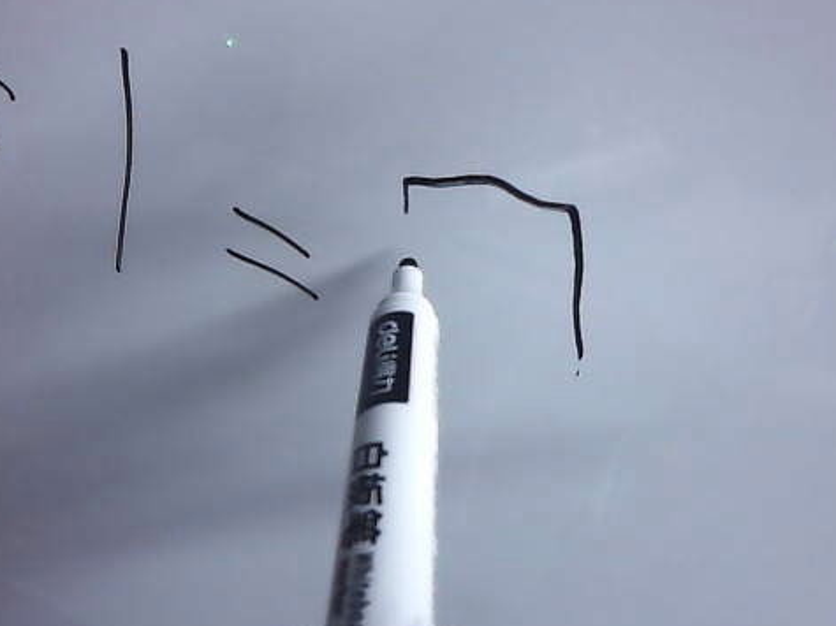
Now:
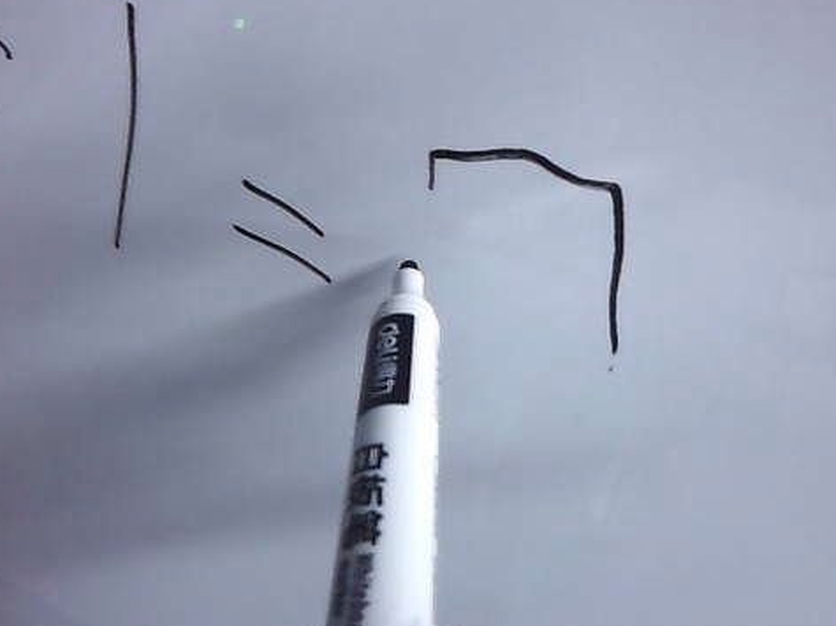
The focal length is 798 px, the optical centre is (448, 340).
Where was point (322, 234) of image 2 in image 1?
[308, 255]
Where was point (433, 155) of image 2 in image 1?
[406, 182]
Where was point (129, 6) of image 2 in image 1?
[123, 50]
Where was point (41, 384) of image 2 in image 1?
[48, 400]
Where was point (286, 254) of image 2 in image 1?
[274, 273]
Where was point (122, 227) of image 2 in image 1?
[122, 252]
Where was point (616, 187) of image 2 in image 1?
[573, 208]
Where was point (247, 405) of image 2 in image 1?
[243, 415]
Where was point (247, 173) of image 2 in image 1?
[237, 201]
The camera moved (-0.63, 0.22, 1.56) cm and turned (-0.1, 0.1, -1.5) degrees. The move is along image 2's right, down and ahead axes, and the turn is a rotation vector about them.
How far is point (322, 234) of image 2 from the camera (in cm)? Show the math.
In image 1: (308, 255)
Lens distortion: small
Without the rotation = (308, 255) rotated by (0.1, -0.1, 1.5) degrees = (309, 250)
Parallax in y = 250 − 234 = 16 px
Pixels from centre = 250 − 340 = -90 px
Depth = (focal length × move down − pixels from centre × move ahead) ÷ parallax = (798 × 0.22 − (-90) × 1.56) ÷ 16 = (175.56 − (-140.4)) ÷ 16 = 315.96 ÷ 16 = 19.7 cm
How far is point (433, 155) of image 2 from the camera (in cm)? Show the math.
In image 1: (406, 182)
Lens distortion: small
Without the rotation = (406, 182) rotated by (0.1, -0.1, 1.5) degrees = (409, 179)
Parallax in x = 409 − 433 = -24 px
Pixels from centre = 409 − 448 = -39 px
Depth = (focal length × move right − pixels from centre × move ahead) ÷ parallax = (798 × (-0.63) − (-39) × 1.56) ÷ (-24) = (-502.74 − (-60.84)) ÷ (-24) = -441.9 ÷ (-24) = 18.4 cm
